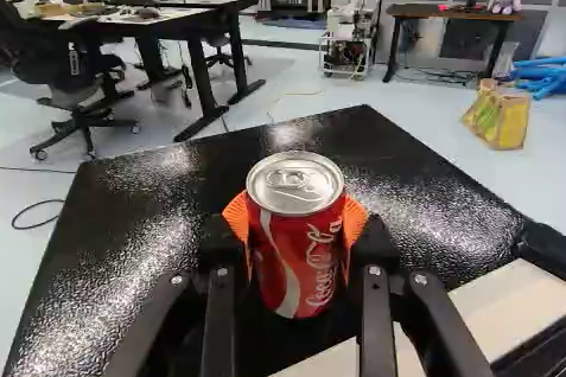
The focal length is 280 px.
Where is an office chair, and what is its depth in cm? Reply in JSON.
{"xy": [26, 44], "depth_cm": 144.4}
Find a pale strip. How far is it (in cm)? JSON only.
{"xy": [517, 307], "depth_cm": 21.7}
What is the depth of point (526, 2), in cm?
257.9
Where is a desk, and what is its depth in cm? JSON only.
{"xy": [191, 26], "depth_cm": 152.3}
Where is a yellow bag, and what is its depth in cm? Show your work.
Location: (500, 117)
Opposite edges: (469, 104), (527, 128)
Size in pixels = sqrt((527 - 469)^2 + (128 - 104)^2) = 63 px
Actual size ≈ 41.8 cm
Distance = focal length * actual size / size in pixels = 280 * 41.8 / 63 = 185.8 cm
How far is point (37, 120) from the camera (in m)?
2.273
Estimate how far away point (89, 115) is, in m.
1.960
